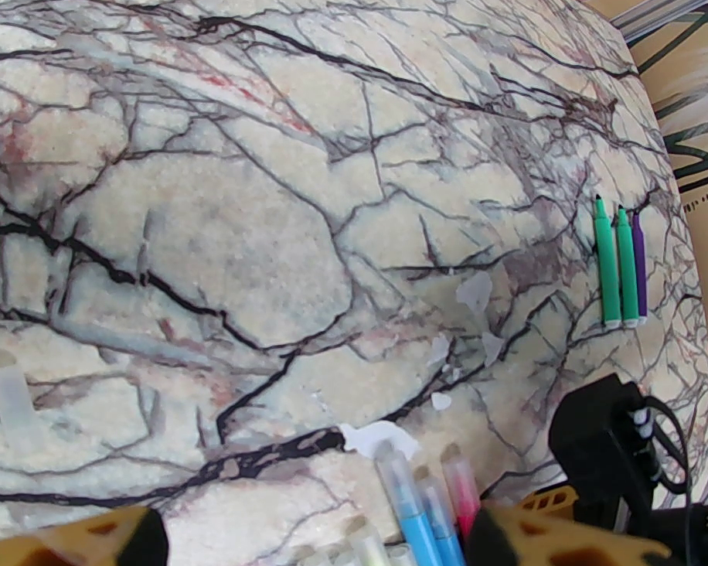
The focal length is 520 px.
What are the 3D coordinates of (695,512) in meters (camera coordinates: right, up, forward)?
(0.179, -0.118, 0.198)

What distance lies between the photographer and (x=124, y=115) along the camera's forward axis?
21.4cm

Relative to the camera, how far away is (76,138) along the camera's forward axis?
199 millimetres

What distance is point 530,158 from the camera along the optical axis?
390 millimetres

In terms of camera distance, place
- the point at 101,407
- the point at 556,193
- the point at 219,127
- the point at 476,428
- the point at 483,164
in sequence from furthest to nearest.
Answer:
the point at 556,193 → the point at 483,164 → the point at 476,428 → the point at 219,127 → the point at 101,407

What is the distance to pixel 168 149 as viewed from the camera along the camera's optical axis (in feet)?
0.735

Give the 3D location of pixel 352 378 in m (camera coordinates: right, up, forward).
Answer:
(-0.001, -0.047, 0.256)

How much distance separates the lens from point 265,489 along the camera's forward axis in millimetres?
219

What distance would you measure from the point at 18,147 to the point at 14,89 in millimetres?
31

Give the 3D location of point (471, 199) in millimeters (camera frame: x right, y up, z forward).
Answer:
(78, 55, 335)

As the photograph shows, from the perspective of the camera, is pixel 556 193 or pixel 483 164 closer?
pixel 483 164

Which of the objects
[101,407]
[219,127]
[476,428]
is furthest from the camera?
[476,428]

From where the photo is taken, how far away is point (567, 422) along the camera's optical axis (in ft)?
0.673

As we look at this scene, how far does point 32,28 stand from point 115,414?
0.189 m

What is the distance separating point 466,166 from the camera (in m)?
0.339

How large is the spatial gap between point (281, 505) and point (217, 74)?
216mm

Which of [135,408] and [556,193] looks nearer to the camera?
[135,408]

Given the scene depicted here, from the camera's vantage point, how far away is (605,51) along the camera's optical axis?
0.576 m

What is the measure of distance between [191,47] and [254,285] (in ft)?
0.427

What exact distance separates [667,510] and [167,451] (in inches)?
9.84

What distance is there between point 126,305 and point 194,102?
0.106 meters

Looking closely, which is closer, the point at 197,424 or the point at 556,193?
the point at 197,424

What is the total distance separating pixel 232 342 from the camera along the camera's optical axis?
0.740ft
